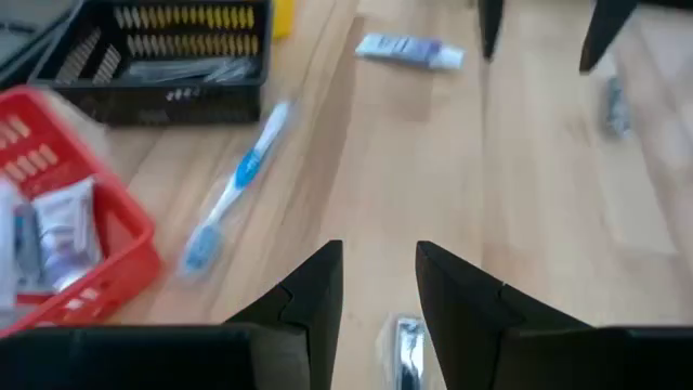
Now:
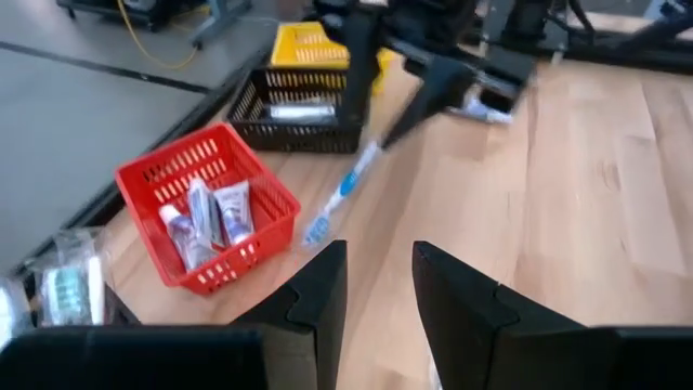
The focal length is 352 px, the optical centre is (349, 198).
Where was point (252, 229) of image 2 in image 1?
[98, 256]
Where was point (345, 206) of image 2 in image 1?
[245, 203]
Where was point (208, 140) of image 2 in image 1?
[7, 118]
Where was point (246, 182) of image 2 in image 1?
[89, 180]
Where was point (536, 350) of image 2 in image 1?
on the gripper
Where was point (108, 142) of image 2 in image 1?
out of view
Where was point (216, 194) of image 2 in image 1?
[36, 204]
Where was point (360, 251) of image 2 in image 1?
[268, 270]
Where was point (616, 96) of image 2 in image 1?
[574, 32]
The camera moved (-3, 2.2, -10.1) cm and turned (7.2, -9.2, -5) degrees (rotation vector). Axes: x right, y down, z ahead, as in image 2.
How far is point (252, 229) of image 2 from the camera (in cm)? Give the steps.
Same point in image 1: (98, 256)
Lens distortion: small
Corrected for the turn = (98, 256) rotated by (-7.2, 9.2, 5) degrees = (165, 276)
Shift in x = 165 − 252 = -87 px
Pixels from centre = 165 − 349 = -184 px
Depth = (focal length × move right − pixels from centre × move ahead) / shift = (352 × (-3) − (-184) × (-10.1)) / (-87) = (-1056 − 1858.4) / (-87) = -2914.4 / (-87) = 33.5 cm
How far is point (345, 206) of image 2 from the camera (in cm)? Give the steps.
Same point in image 1: (245, 203)
Lens distortion: small
Corrected for the turn = (245, 203) rotated by (-7.2, 9.2, 5) degrees = (302, 240)
Shift in x = 302 − 345 = -43 px
Pixels from centre = 302 − 349 = -47 px
Depth = (focal length × move right − pixels from centre × move ahead) / shift = (352 × (-3) − (-47) × (-10.1)) / (-43) = (-1056 − 474.7) / (-43) = -1530.7 / (-43) = 35.6 cm
